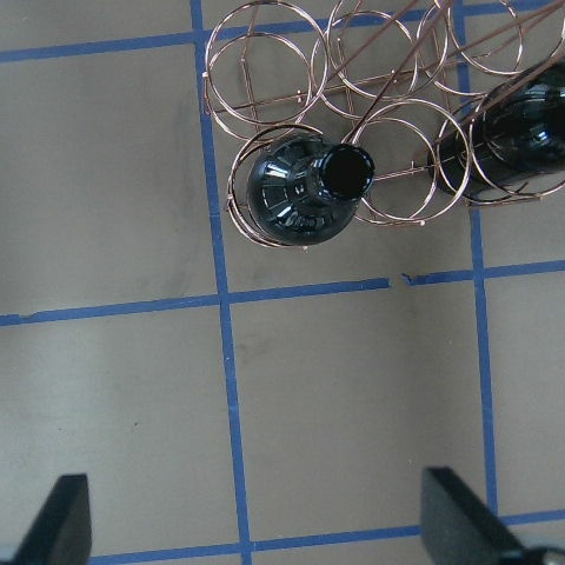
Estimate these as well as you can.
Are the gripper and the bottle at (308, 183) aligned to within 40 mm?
No

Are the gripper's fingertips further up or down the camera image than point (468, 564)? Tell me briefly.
In the camera image, the gripper's fingertips appear further up.

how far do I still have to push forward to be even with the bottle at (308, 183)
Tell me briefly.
The bottle at (308, 183): 119 mm.

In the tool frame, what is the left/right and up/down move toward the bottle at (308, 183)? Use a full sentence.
Move the gripper 36 mm to the right and 98 mm up.

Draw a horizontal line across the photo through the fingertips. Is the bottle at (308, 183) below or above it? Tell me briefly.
In the photo, the bottle at (308, 183) is above the fingertips.

